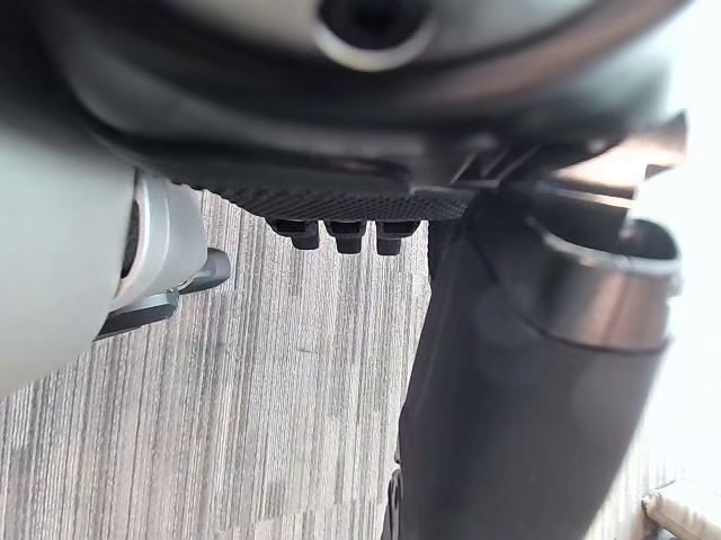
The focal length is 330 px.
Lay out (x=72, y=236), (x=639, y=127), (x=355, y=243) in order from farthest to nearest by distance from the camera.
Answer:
(x=355, y=243) → (x=72, y=236) → (x=639, y=127)

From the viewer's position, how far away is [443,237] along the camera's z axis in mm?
85

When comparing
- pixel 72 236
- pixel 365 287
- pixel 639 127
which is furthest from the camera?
pixel 365 287

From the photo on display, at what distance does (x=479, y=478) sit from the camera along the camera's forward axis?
0.063 metres

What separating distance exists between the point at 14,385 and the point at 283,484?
64.8cm

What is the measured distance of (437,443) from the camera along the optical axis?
0.068m

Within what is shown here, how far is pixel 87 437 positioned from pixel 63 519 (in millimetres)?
118

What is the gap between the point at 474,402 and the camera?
6.1cm

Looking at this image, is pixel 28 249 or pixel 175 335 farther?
pixel 175 335

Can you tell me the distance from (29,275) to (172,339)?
0.539m

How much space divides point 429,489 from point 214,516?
0.669m

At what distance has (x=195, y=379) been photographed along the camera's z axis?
0.554 meters

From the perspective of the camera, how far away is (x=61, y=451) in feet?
1.535

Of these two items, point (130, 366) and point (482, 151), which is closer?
point (482, 151)

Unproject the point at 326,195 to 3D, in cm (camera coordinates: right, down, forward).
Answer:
(-1.1, -2.0, 7.3)

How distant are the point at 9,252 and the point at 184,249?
0.314ft

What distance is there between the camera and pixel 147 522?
1.696 feet

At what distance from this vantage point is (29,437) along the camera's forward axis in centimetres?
45.1

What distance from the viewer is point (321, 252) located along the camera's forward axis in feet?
2.185

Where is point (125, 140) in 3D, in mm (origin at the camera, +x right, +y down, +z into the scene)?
(-42, -25, 56)

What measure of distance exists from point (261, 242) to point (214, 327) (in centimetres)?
16.9

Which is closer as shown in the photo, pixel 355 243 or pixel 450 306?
pixel 450 306

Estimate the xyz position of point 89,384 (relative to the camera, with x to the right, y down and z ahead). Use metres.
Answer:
(-0.417, 0.141, 0.486)
